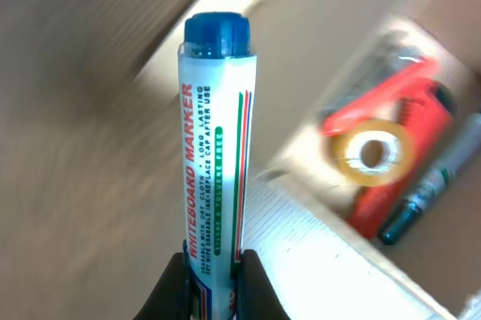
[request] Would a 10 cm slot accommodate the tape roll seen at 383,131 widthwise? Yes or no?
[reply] Yes
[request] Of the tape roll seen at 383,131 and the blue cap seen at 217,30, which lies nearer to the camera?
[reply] blue cap
